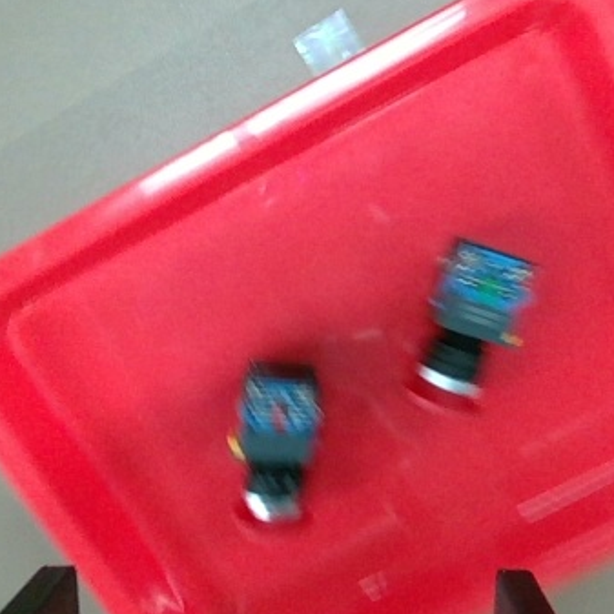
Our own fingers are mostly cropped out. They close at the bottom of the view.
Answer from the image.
### Compared with the jaws, is the tray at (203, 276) on the left or the right?
left

### how far ahead of the gripper tips is the tray along its axis
6.7 inches

